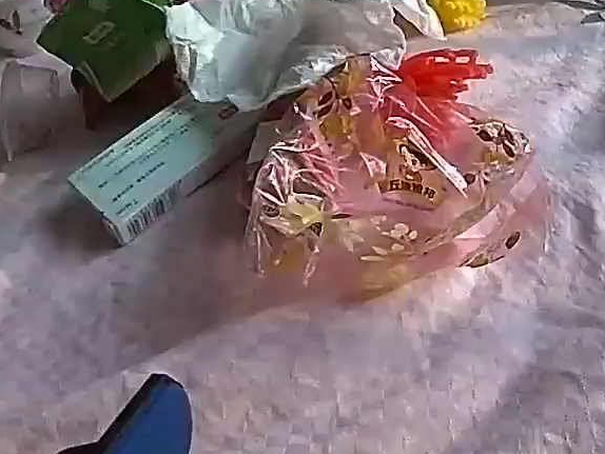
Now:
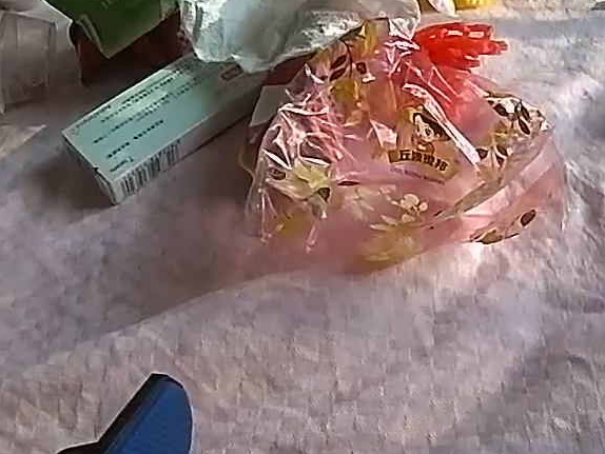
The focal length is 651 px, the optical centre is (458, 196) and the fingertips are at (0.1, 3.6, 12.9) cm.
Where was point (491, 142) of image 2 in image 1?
[478, 167]
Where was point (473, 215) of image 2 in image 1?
[465, 239]
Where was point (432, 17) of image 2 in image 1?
[420, 44]
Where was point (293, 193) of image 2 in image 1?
[287, 229]
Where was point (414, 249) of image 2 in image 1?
[407, 275]
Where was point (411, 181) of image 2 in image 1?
[402, 210]
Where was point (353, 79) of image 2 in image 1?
[340, 114]
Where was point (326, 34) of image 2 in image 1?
[314, 69]
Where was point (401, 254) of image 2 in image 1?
[394, 281]
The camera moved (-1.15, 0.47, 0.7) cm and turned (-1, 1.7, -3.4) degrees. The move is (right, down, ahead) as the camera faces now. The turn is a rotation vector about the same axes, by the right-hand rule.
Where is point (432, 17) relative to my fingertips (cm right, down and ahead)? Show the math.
Same point in image 1: (420, 44)
Lens distortion: small
With the camera's turn undone = (420, 44) rotated by (1, -1.7, 3.4) degrees = (410, 29)
Shift in x = 410 - 432 = -22 px
Pixels from centre = 410 - 458 = -48 px
Depth = (focal length · move right - pixels from centre · move ahead) / shift = (651 · (-1.15) - (-48) · 0.7) / (-22) = (-748.65 - (-33.6)) / (-22) = -715.05 / (-22) = 32.5 cm
Right of the camera ≈ -1.3 cm
Down from the camera ≈ -9.2 cm
Offset = (right, down, depth) - fingertips = (-1.3, -9.2, 32.5) - (0.1, 3.6, 12.9) = (-1.4, -12.8, 19.6) cm
Between the fingers? no
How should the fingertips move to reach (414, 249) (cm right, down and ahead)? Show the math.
Same point in image 1: (407, 275)
Lens distortion: small
With the camera's turn undone = (407, 275) rotated by (1, -1.7, 3.4) degrees = (383, 260)
Shift in x = 383 - 414 = -31 px
Pixels from centre = 383 - 458 = -75 px
Depth = (focal length · move right - pixels from centre · move ahead) / shift = (651 · (-1.15) - (-75) · 0.7) / (-31) = (-748.65 - (-52.5)) / (-31) = -696.15 / (-31) = 22.5 cm
Right of the camera = (x - centre x) · depth / focal length = (414 - 458) · 22.5 / 651 = -1.5 cm
Down from the camera = (y - centre y) · depth / focal length = (249 - 196) · 22.5 / 651 = 1.8 cm
Offset = (right, down, depth) - fingertips = (-1.5, 1.8, 22.5) - (0.1, 3.6, 12.9) = (-1.6, -1.8, 9.6) cm
Between the fingers? no
